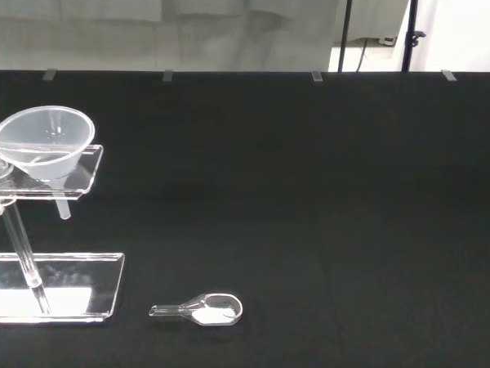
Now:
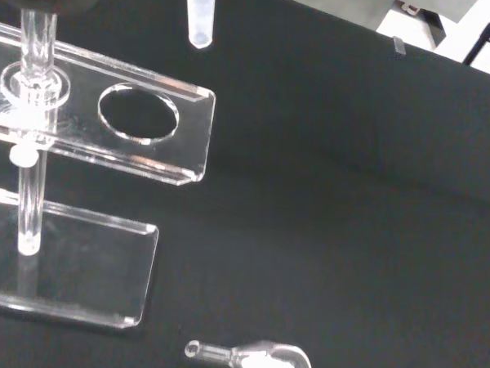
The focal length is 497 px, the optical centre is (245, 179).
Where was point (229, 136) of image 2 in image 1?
[175, 180]
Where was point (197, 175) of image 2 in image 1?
[85, 189]
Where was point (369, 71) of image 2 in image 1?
[290, 104]
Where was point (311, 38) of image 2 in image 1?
[239, 95]
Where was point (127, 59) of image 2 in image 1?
hidden
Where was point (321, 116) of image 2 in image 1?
[249, 147]
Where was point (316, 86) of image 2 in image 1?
[244, 127]
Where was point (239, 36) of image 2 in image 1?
[180, 110]
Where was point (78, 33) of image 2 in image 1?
hidden
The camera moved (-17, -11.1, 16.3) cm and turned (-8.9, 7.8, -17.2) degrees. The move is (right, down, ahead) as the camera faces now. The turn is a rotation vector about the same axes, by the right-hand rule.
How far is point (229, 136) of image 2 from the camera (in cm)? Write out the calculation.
Match in image 1: (175, 180)
Lens distortion: small
With the camera's turn undone = (175, 180) rotated by (8.9, -7.8, 17.2) degrees = (118, 70)
Disparity in x = 118 - 229 = -111 px
Pixels from centre = 118 - 245 = -127 px
Depth = (focal length · move right - pixels from centre · move ahead) / disparity = (497 · (-17) - (-127) · 16.3) / (-111) = (-8449 - (-2070.1)) / (-111) = -6378.9 / (-111) = 57.5 cm
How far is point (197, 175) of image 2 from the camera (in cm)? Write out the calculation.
Match in image 1: (85, 189)
Lens distortion: small
With the camera's turn undone = (85, 189) rotated by (8.9, -7.8, 17.2) degrees = (20, 49)
Disparity in x = 20 - 197 = -177 px
Pixels from centre = 20 - 245 = -225 px
Depth = (focal length · move right - pixels from centre · move ahead) / disparity = (497 · (-17) - (-225) · 16.3) / (-177) = (-8449 - (-3667.5)) / (-177) = -4781.5 / (-177) = 27.0 cm
